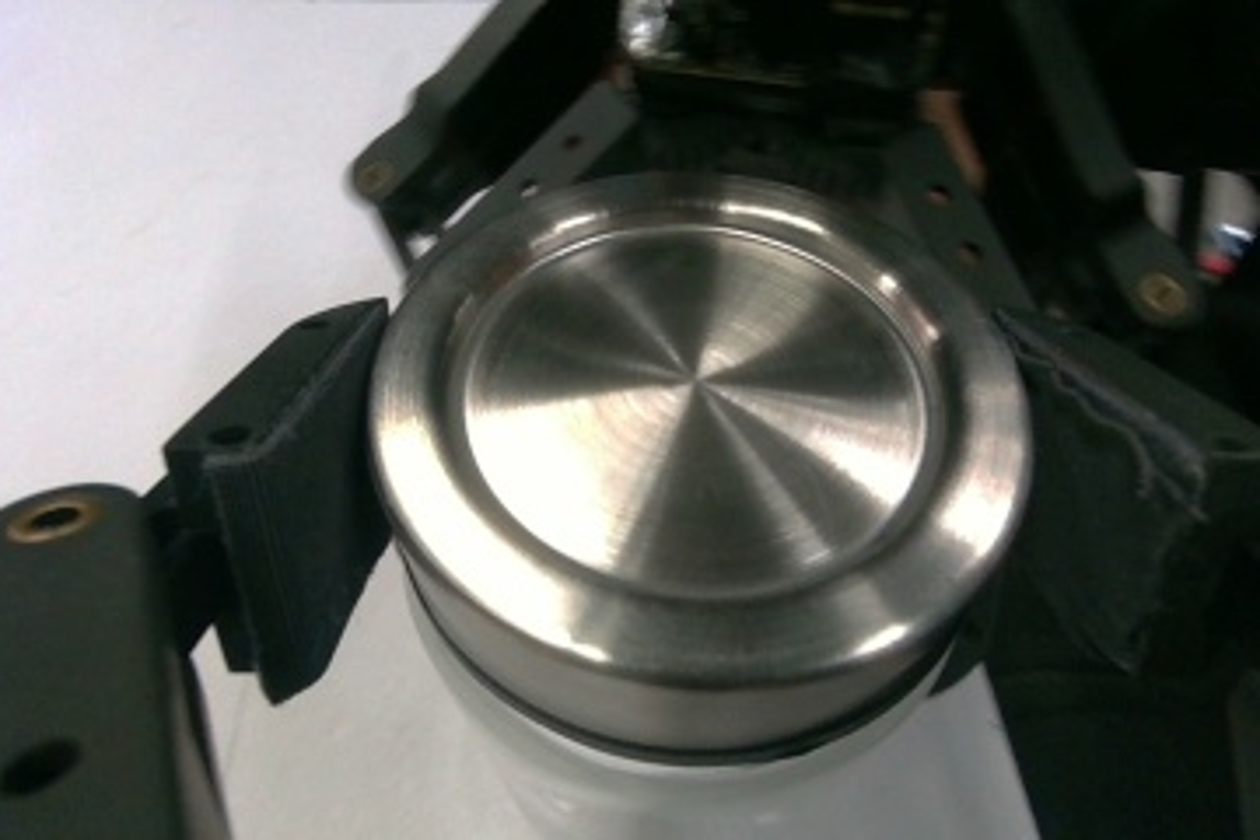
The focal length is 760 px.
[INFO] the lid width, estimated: 0.068 m
